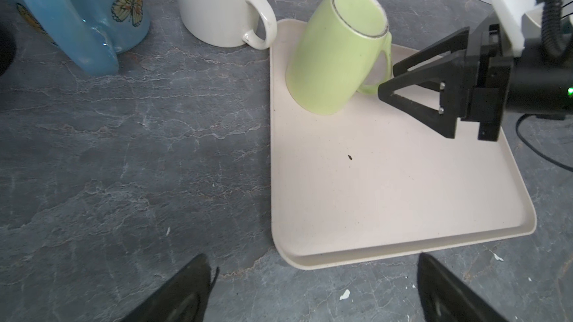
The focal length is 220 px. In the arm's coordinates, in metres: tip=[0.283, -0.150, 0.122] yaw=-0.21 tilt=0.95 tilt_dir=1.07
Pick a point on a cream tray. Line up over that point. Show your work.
Cream tray: pixel (394, 196)
Going straight down, the gripper lands at: (266, 252)
Gap right in the picture ≈ 0.145 m
Gap up in the picture ≈ 0.052 m
Picture right, in the arm's axes = (cos(yaw), sin(yaw)) = (cos(-0.21), sin(-0.21)) = (0.978, -0.208)
Picture up, in the arm's axes = (-sin(yaw), cos(yaw)) = (0.208, 0.978)
Move = gap right · picture right + gap up · picture up = 0.145 · (0.978, -0.208) + 0.052 · (0.208, 0.978) = (0.153, 0.021) m
Goal = tip + move = (0.283, -0.150) + (0.153, 0.021) = (0.436, -0.129) m
Distance to move = √(0.153² + 0.021²) = 0.154 m
Lined up before moving (within 0.02 m)? 0.154 ≥ 0.02, so no
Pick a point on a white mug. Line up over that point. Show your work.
White mug: pixel (212, 7)
Going straight down, the gripper lands at: (266, 252)
Gap right in the picture ≈ -0.075 m
Gap up in the picture ≈ 0.190 m
Picture right, in the arm's axes = (cos(yaw), sin(yaw)) = (cos(-0.21), sin(-0.21)) = (0.978, -0.208)
Picture up, in the arm's axes = (-sin(yaw), cos(yaw)) = (0.208, 0.978)
Move = gap right · picture right + gap up · picture up = -0.075 · (0.978, -0.208) + 0.190 · (0.208, 0.978) = (-0.034, 0.201) m
Goal = tip + move = (0.283, -0.150) + (-0.034, 0.201) = (0.249, 0.051) m
Distance to move = √((-0.034)² + 0.201²) = 0.204 m
Lined up before moving (within 0.02 m)? 0.204 ≥ 0.02, so no
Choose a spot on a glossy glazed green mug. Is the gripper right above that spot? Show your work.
Glossy glazed green mug: pixel (330, 65)
Going straight down, the gripper lands at: (266, 252)
Gap right in the picture ≈ 0.034 m
Gap up in the picture ≈ 0.147 m
Picture right, in the arm's axes = (cos(yaw), sin(yaw)) = (cos(-0.21), sin(-0.21)) = (0.978, -0.208)
Picture up, in the arm's axes = (-sin(yaw), cos(yaw)) = (0.208, 0.978)
Move = gap right · picture right + gap up · picture up = 0.034 · (0.978, -0.208) + 0.147 · (0.208, 0.978) = (0.064, 0.137) m
Goal = tip + move = (0.283, -0.150) + (0.064, 0.137) = (0.347, -0.013) m
Distance to move = √(0.064² + 0.137²) = 0.151 m
Lined up (within 0.02 m)? 0.151 ≥ 0.02, so no
